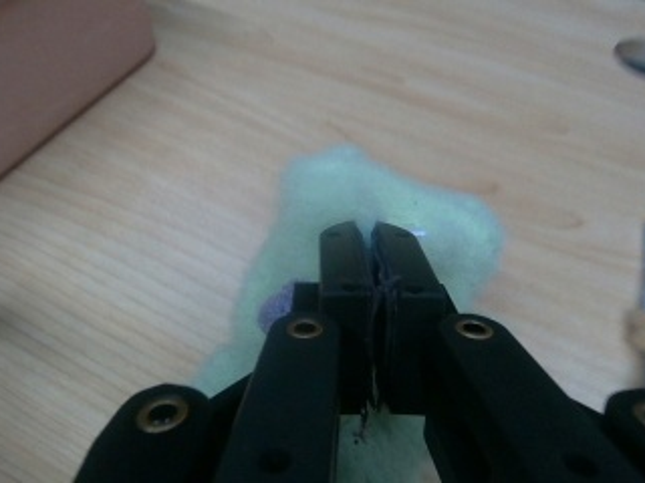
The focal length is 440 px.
Query: The pink tub located at (5,91): more than 0.5 metres from the lens or not? (Y/N)
Result: N
Query: Pixel (388,361): more than 0.11 metres from the lens or not? (Y/N)
Result: N
Query: Pixel (279,286): more than 0.08 metres from the lens or not? (Y/N)
Result: Y
Query: Pixel (53,453): more than 0.07 metres from the lens or not? (Y/N)
Result: Y
Query: Pixel (190,97): more than 0.1 metres from the lens or not? (Y/N)
Result: Y
Query: Pixel (587,425): more than 0.02 metres from the lens or not? (Y/N)
Result: Y
Query: What's the depth to pixel (579,383)?
Result: 0.170 metres
